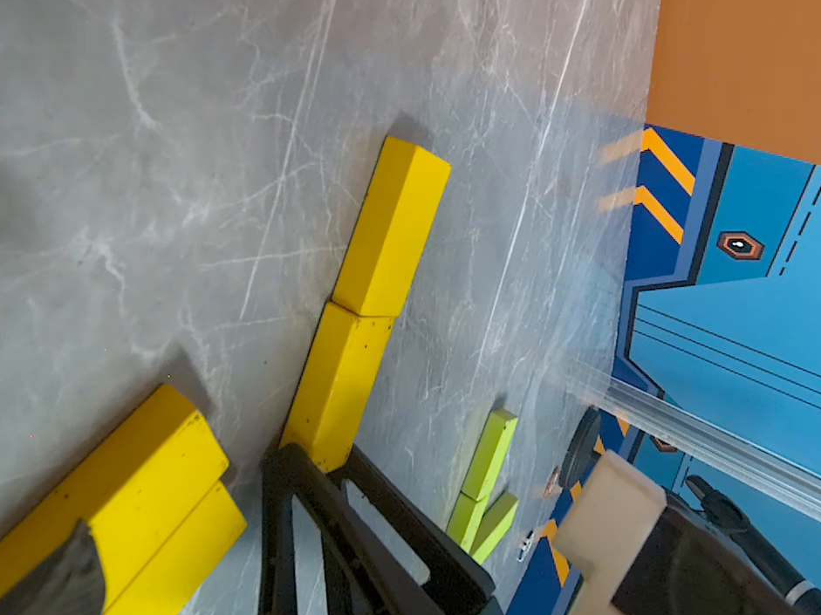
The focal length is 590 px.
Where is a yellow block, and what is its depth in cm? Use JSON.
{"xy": [403, 195], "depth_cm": 20.8}
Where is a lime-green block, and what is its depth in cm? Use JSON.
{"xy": [502, 425], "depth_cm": 43.2}
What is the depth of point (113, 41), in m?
0.120
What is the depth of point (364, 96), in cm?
19.2
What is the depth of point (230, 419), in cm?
18.9
